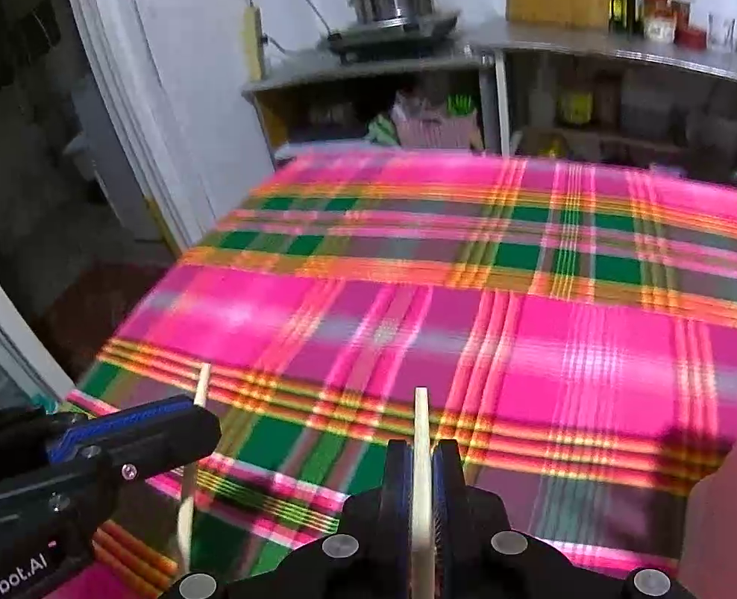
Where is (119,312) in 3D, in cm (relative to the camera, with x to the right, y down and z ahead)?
(-102.2, 3.1, 168.5)

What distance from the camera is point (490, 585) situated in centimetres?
6.6

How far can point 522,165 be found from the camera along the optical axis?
479mm

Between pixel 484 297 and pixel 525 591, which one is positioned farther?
pixel 484 297

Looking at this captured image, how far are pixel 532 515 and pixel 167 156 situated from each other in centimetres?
125.7

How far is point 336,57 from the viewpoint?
122.8 cm

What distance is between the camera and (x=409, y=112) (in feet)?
3.88

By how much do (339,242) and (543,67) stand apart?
112.2cm

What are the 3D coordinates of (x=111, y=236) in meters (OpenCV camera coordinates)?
(-1.405, -0.369, 2.211)

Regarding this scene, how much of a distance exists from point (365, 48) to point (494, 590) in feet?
4.18

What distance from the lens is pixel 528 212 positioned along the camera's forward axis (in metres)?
0.40

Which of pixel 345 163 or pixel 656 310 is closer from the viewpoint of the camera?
pixel 656 310

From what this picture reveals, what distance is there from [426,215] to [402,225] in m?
0.03

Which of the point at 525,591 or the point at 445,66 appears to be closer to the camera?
the point at 525,591

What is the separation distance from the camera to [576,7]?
106.2 cm

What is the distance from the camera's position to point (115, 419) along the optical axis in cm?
13.3

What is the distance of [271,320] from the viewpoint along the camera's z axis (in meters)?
0.36

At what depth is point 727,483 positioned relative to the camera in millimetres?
146

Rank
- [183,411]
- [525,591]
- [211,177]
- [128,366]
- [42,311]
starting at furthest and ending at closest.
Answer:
1. [42,311]
2. [211,177]
3. [128,366]
4. [183,411]
5. [525,591]

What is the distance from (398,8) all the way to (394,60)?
0.652ft

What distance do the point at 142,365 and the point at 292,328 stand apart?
0.457 feet

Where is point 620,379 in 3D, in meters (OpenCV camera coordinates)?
(0.151, 0.046, 0.244)

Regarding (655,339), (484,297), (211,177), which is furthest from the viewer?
(211,177)
